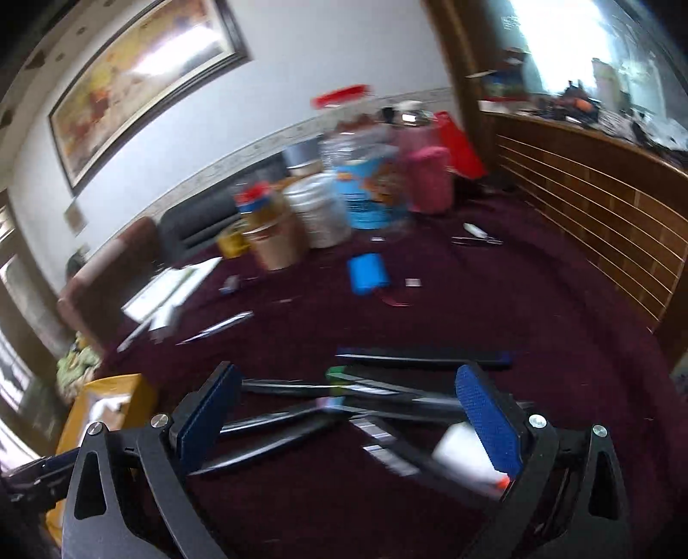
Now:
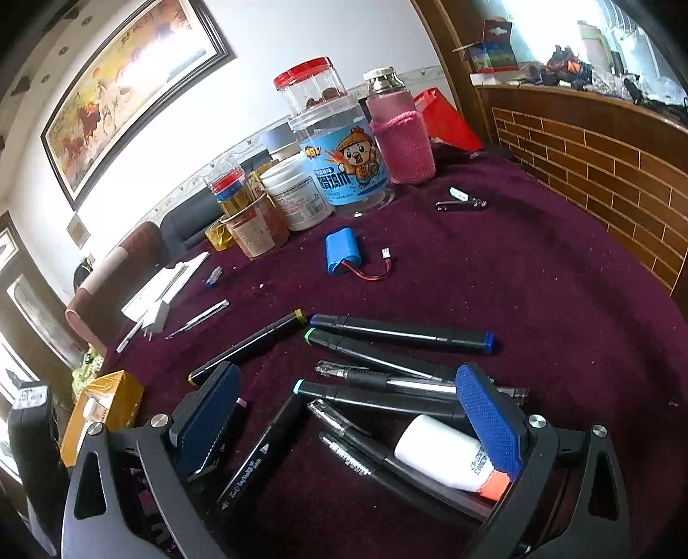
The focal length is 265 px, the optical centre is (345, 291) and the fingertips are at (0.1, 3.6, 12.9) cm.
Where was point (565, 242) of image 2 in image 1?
[567, 282]
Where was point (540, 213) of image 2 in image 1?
[548, 256]
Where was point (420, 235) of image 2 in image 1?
[440, 267]
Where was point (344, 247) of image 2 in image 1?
[373, 272]
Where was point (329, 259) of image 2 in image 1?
[356, 282]
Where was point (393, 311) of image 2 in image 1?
[417, 335]
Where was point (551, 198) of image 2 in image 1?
[556, 239]
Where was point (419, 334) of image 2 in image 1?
[444, 357]
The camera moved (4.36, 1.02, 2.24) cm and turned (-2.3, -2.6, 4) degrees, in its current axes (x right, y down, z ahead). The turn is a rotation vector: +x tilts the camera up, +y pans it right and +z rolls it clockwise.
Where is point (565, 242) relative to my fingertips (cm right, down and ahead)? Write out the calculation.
In image 1: (567, 282)
Lens distortion: too large to triangulate
Depth ≈ 16.7 cm
Right of the camera ≈ 19.0 cm
Down from the camera ≈ -4.2 cm
Offset = (right, down, depth) - fingertips = (19.0, -4.2, 16.7) - (0.1, 3.6, 12.9) = (18.9, -7.8, 3.8) cm
Would closing now pinch that exact spot? no
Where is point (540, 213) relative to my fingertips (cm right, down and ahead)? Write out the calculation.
In image 1: (548, 256)
Lens distortion: too large to triangulate
Depth ≈ 20.0 cm
Right of the camera ≈ 19.1 cm
Down from the camera ≈ -7.7 cm
Offset = (right, down, depth) - fingertips = (19.1, -7.7, 20.0) - (0.1, 3.6, 12.9) = (19.0, -11.3, 7.1) cm
Would closing now pinch that exact spot? no
